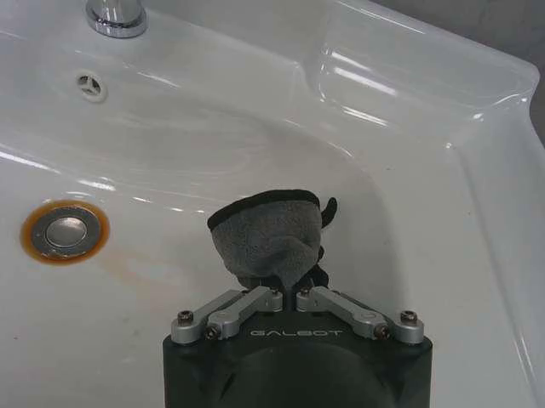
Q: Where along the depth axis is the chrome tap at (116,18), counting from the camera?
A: 281 mm
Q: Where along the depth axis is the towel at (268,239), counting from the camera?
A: 192 mm
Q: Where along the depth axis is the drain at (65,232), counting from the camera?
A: 307 mm
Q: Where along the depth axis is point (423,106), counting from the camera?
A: 333 mm
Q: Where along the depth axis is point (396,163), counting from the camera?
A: 302 mm
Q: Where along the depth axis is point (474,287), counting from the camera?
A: 249 mm
